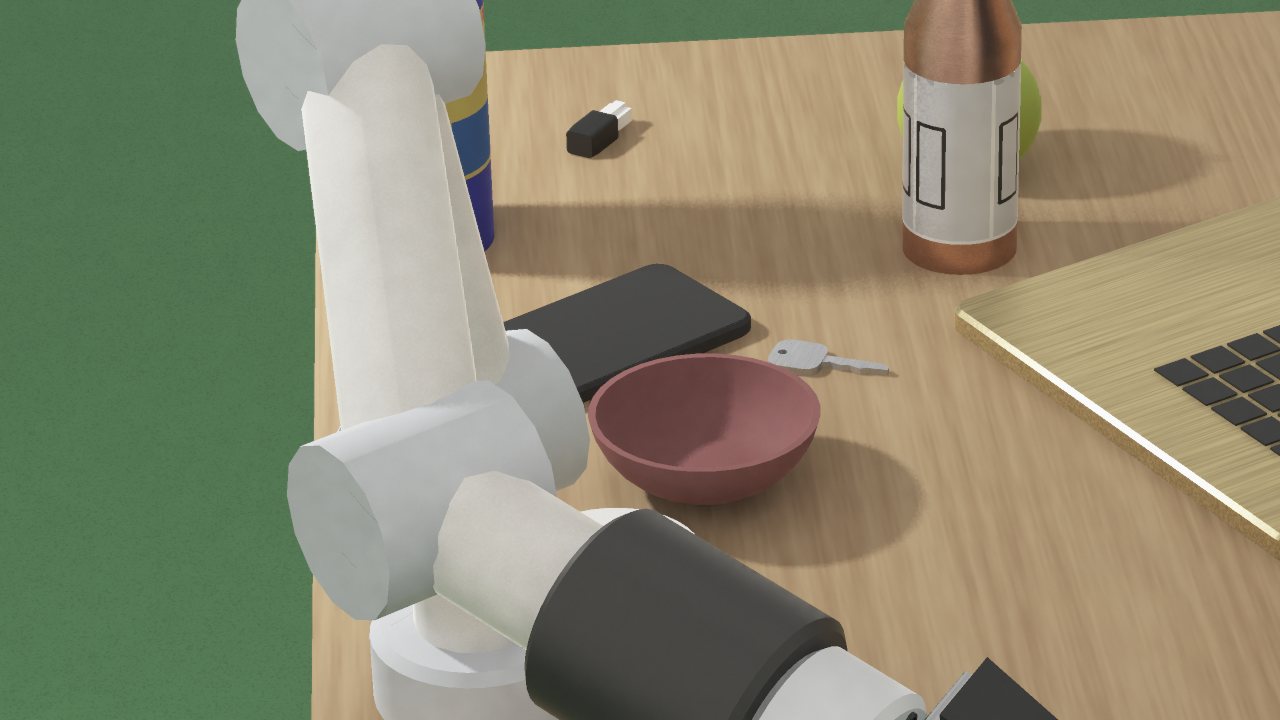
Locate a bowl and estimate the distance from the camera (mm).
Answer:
(704, 426), 1671 mm

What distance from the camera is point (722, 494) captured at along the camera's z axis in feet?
5.273

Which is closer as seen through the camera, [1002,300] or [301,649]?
[1002,300]

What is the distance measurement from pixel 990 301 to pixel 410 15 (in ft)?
1.364

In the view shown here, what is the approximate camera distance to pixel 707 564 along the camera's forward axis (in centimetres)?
126.1

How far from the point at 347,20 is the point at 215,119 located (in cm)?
202.0

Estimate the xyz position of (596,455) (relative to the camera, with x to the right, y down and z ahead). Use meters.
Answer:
(-0.018, 0.039, 1.667)

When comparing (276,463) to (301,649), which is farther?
(276,463)

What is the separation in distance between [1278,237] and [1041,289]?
115 millimetres

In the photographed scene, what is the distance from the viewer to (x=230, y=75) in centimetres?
347.4

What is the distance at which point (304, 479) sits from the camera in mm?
1313

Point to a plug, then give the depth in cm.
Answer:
(597,130), 189.5 cm

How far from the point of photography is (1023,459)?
1.655 meters

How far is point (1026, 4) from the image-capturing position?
3556 mm

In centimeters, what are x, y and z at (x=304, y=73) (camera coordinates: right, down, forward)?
(-11.5, -9.8, 140.4)

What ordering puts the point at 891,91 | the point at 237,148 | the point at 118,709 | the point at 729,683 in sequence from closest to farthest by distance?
the point at 729,683 → the point at 891,91 → the point at 118,709 → the point at 237,148

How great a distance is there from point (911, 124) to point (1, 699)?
1.094 metres

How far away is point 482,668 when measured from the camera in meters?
1.472

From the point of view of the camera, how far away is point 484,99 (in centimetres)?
179.2
